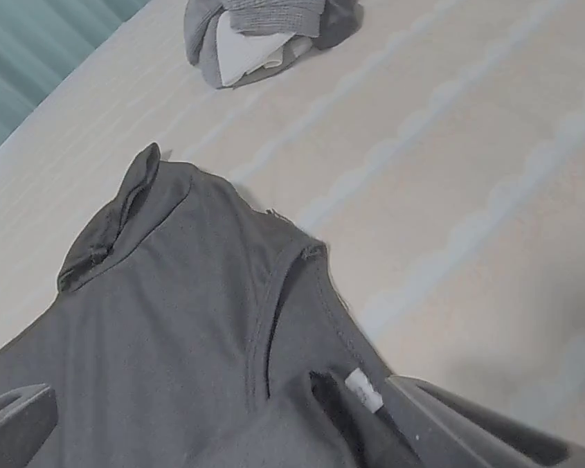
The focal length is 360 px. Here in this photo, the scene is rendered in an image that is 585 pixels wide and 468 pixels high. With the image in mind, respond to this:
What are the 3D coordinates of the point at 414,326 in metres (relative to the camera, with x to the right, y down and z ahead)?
(0.057, 0.043, 0.167)

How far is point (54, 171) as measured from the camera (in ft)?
1.693

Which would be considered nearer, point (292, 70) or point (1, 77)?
point (292, 70)

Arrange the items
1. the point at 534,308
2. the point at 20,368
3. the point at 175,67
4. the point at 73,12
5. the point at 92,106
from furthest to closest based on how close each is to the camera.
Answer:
the point at 73,12 > the point at 92,106 > the point at 175,67 > the point at 20,368 > the point at 534,308

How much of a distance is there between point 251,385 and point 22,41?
5.345ft

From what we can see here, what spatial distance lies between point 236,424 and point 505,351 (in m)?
0.130

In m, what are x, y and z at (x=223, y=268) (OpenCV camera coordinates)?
(-0.043, 0.022, 0.228)

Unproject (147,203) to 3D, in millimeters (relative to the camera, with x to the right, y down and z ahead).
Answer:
(-128, -27, 302)

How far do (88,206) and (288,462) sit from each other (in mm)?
357

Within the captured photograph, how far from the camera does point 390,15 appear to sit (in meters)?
0.293

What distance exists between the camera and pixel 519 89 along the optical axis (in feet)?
0.648

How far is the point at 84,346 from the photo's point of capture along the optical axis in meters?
0.251

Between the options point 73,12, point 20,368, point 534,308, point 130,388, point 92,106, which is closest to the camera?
point 534,308

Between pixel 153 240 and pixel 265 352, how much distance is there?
0.143 metres

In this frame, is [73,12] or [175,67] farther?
[73,12]

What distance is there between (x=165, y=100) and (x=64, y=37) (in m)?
1.211

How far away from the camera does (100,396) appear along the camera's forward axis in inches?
8.52

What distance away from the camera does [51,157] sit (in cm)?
57.5

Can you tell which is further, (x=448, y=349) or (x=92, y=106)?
(x=92, y=106)

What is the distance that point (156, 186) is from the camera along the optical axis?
1.011 ft

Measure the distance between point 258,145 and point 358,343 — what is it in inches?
6.93

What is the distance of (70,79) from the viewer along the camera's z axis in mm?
946

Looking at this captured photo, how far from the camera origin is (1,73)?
1109mm
